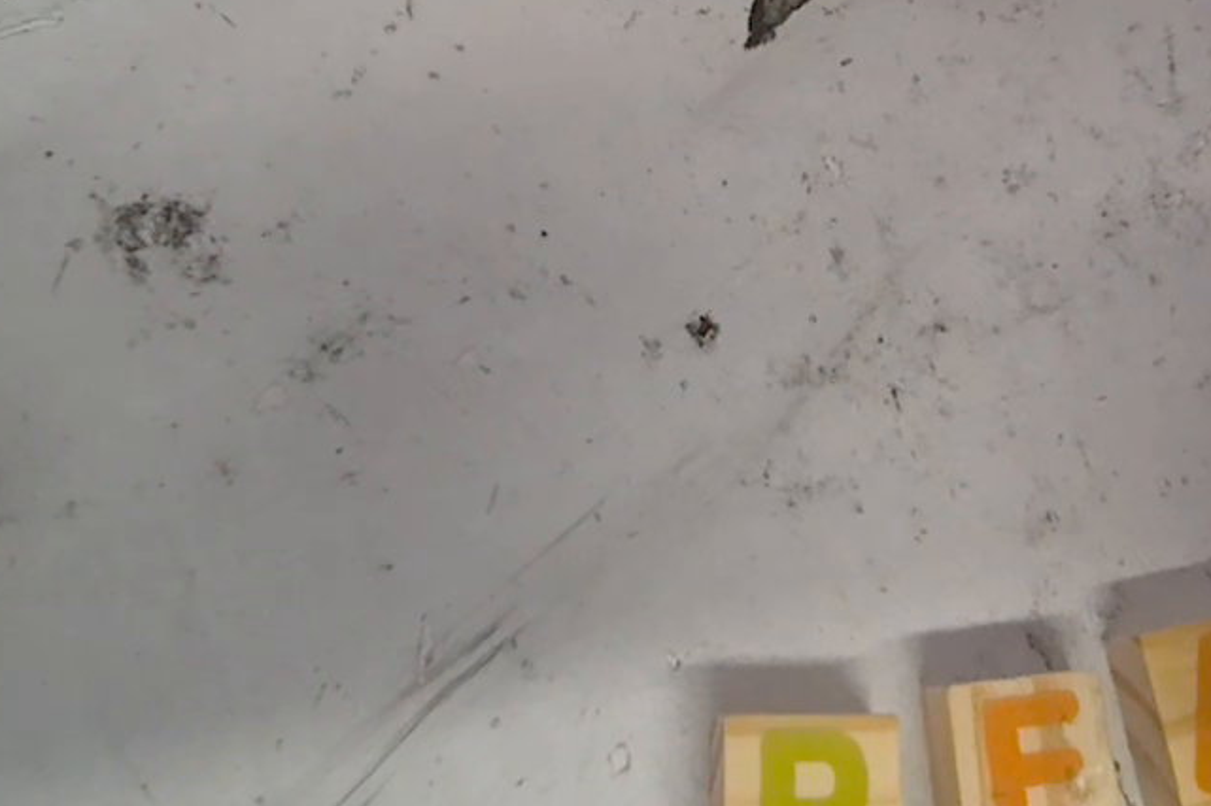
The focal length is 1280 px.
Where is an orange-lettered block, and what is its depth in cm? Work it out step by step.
Pixel: (1023, 737)
Edges: (936, 789), (1114, 763)
Span in the image = √((1114 - 936)² + (789 - 763)²) = 180 px
Actual span ≈ 3.2 cm
Distance = focal length × actual span / span in the image = 1280 × 3.2 / 180 = 22.8 cm
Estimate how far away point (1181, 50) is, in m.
0.283
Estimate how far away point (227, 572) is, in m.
0.213
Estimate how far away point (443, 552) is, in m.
0.221
